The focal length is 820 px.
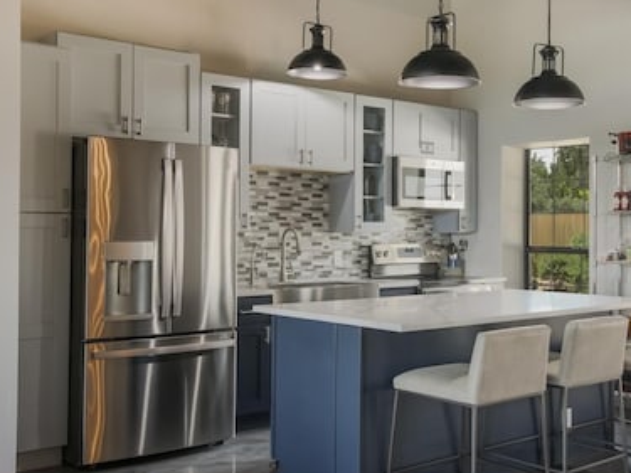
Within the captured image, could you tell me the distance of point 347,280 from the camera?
6.71 m

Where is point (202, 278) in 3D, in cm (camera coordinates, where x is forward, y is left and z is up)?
(515, 69, -26)

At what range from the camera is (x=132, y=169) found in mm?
4862

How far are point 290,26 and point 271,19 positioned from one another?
0.17 meters

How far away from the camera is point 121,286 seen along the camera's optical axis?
15.9 ft

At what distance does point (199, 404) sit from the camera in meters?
5.13

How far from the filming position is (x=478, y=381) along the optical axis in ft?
11.2

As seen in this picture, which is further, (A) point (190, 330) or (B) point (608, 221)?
(B) point (608, 221)

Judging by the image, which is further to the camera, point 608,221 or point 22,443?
point 608,221

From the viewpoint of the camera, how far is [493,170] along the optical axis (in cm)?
713

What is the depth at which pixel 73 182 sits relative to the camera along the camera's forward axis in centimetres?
491

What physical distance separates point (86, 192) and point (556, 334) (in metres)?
2.83

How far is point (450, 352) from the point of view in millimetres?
4229

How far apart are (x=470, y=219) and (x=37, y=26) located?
381cm

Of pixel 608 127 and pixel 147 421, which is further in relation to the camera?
pixel 608 127

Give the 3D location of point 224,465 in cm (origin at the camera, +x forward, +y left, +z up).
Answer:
(482, 52, -133)

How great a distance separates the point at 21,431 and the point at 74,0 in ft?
9.05

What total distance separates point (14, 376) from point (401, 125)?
382 cm

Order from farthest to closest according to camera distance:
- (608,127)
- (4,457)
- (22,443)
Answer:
(608,127), (22,443), (4,457)

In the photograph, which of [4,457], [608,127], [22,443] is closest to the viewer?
[4,457]

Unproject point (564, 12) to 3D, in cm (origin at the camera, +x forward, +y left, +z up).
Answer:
(646, -202, 182)

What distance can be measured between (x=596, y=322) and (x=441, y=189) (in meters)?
3.19

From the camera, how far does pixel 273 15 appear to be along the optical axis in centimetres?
649
